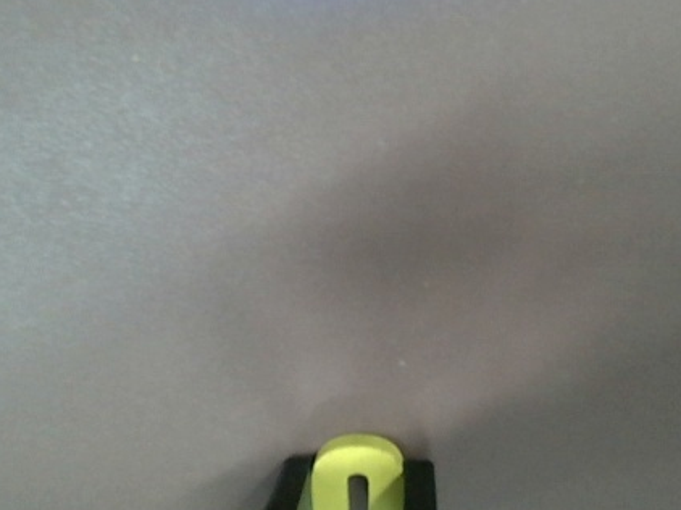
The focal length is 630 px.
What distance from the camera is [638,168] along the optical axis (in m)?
0.145

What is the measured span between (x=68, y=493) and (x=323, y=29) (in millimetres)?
130

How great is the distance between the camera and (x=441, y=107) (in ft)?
0.481

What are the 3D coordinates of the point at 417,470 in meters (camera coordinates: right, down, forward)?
(0.018, 0.052, 0.147)

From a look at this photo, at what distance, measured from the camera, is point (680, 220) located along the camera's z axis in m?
0.146

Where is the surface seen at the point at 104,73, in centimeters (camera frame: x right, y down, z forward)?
(-5.4, -4.2, 15.1)

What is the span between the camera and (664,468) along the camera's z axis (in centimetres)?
15.3

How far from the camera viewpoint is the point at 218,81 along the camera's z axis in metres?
0.149

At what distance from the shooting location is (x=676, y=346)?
0.149 m

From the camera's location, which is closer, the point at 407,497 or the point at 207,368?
the point at 407,497

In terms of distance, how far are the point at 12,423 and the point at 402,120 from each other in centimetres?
12.1

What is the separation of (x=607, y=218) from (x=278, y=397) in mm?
92

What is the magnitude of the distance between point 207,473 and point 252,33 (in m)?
0.108

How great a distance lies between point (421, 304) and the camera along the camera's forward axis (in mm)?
152

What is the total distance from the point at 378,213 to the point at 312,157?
20 millimetres

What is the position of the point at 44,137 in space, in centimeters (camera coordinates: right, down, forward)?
(-6.8, -2.7, 15.3)

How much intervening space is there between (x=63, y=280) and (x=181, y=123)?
0.047 meters

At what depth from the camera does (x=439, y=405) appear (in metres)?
0.154

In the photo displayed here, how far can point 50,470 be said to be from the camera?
16.2 cm

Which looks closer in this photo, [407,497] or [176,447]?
[407,497]
